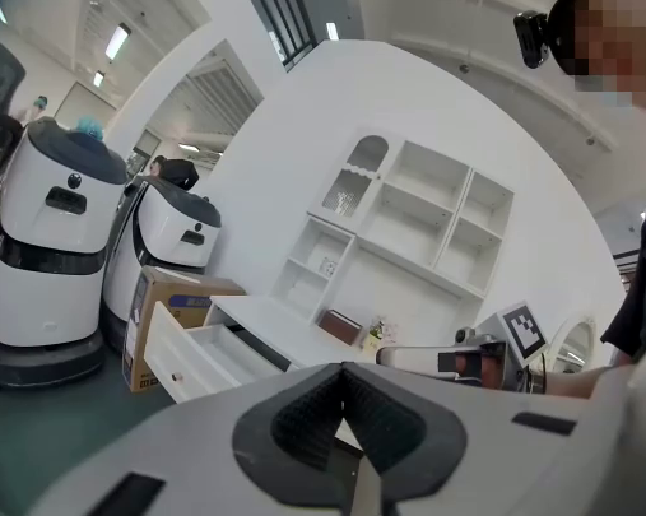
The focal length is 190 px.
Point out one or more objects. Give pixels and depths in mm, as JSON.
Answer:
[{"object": "drawer", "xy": [187, 357], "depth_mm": 388}]

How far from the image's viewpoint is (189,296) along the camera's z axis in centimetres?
82.8

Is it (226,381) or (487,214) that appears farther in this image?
(487,214)

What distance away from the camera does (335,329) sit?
0.931 meters

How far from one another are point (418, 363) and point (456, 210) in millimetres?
910

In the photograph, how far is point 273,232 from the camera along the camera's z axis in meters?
1.308

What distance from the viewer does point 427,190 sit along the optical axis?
1085 millimetres

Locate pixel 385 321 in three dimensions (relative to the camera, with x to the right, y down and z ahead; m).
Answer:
(0.353, 0.364, 1.023)

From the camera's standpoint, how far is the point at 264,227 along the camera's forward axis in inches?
52.64

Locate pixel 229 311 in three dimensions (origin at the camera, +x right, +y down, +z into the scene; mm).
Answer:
(-327, 185, 627)

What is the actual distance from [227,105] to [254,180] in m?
2.115

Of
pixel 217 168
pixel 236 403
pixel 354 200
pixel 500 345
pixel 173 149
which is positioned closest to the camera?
pixel 236 403

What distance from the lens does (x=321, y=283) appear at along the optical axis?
3.775 feet

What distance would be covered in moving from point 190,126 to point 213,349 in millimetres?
4985

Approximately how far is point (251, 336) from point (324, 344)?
390mm

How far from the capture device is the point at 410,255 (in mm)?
1048

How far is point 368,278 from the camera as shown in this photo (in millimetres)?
1099

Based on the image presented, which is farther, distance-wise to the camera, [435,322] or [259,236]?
[259,236]
